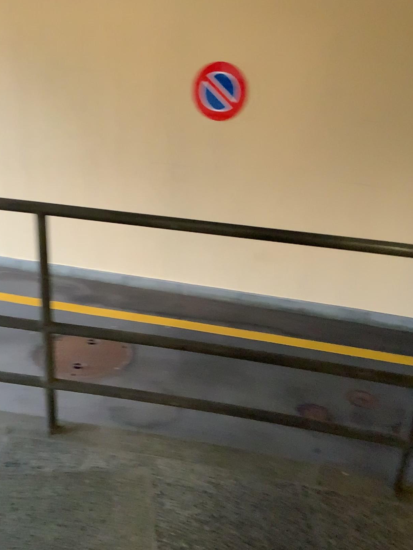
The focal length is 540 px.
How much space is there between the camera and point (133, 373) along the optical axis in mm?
4377

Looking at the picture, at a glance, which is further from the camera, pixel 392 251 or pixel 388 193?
pixel 388 193

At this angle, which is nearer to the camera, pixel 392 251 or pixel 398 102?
pixel 392 251

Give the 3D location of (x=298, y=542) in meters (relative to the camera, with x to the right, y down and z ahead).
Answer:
(0.30, 0.86, 1.73)

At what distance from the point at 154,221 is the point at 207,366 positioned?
274 cm

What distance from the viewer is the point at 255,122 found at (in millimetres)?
4915

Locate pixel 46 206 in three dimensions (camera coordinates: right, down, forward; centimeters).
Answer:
(-53, -23, 178)

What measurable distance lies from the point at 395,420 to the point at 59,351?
263 centimetres

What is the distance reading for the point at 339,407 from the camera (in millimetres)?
3861

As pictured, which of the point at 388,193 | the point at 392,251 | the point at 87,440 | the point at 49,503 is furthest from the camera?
the point at 388,193

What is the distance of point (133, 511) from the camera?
5.88 ft

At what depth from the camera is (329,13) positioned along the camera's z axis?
442 centimetres

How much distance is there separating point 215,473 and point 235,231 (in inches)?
35.3

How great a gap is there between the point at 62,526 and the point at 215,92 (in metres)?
4.04

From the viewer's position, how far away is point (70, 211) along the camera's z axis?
5.91 feet

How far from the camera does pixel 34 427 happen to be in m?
2.14

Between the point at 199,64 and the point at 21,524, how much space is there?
4.19m

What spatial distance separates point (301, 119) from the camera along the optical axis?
15.7 ft

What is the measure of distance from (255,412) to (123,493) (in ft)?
1.77

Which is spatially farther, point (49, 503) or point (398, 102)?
point (398, 102)

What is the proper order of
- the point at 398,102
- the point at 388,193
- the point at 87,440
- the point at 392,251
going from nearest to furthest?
the point at 392,251, the point at 87,440, the point at 398,102, the point at 388,193

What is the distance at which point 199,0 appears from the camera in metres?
4.67

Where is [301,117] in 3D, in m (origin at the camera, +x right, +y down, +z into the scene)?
(0.84, -1.39, 4.77)
